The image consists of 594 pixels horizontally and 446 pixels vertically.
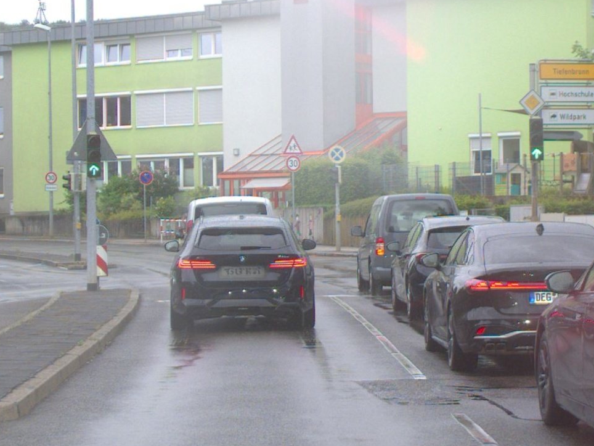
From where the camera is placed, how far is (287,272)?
26.9 metres

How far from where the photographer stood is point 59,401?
1662cm

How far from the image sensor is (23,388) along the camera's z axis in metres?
15.5

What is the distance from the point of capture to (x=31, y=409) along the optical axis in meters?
15.4

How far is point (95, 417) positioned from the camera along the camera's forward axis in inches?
612

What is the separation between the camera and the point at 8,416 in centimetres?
1524

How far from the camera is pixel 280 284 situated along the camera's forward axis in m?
26.8
